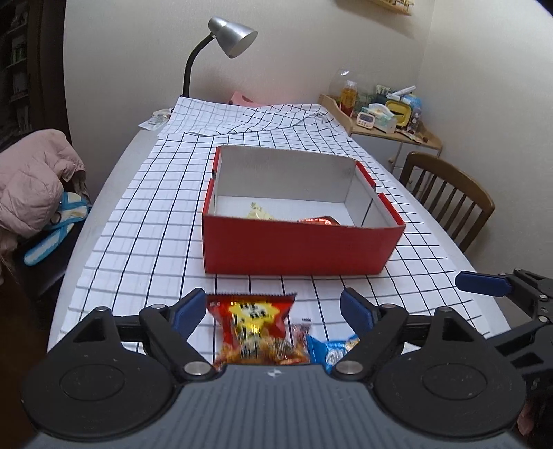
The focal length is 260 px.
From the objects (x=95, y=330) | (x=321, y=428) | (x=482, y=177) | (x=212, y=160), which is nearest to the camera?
(x=321, y=428)

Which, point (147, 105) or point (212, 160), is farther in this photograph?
point (147, 105)

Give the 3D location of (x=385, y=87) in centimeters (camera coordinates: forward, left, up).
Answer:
(115.8, -60.7, 77.2)

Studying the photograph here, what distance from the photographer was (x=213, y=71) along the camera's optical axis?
97.2cm

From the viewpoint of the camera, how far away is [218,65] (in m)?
0.958

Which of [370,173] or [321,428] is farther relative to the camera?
[370,173]

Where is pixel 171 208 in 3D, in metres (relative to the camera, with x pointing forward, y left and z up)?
(0.464, 0.194, 0.040)

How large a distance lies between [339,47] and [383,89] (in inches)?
13.34

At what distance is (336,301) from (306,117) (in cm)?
80.4

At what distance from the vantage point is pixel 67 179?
0.799m

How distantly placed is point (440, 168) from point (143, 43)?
138.3cm

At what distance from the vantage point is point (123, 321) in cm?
8.6

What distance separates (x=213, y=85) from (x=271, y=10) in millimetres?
447

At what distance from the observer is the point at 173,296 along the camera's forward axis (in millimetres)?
323

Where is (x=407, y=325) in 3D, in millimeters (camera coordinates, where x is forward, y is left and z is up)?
(86, -52, -37)

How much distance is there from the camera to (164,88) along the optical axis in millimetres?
953

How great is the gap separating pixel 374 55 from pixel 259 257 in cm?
128.0

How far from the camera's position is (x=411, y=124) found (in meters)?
1.151

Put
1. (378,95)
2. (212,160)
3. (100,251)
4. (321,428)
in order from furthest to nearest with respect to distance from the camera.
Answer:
1. (378,95)
2. (212,160)
3. (100,251)
4. (321,428)

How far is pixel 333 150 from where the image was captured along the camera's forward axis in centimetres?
80.3

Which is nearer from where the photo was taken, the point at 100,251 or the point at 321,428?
the point at 321,428

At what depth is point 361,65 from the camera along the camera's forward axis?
3.500 feet

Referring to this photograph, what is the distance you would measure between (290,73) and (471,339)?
4.090 ft
